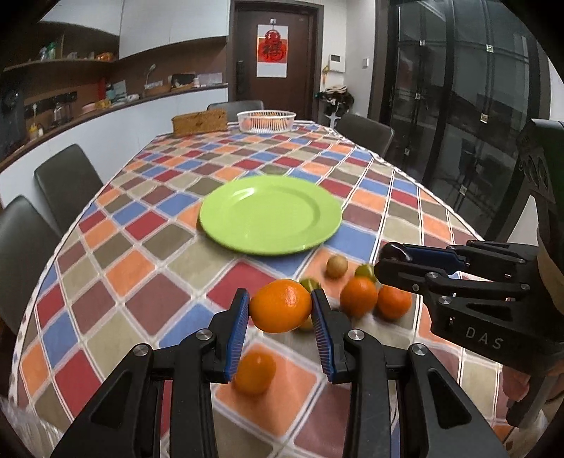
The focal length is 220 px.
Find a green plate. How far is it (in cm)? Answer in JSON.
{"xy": [255, 215], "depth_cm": 33.7}
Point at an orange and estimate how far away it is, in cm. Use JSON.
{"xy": [281, 305], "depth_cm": 10.8}
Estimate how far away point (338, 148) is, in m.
0.682
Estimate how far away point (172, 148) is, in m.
0.688
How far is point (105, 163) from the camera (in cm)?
102.3
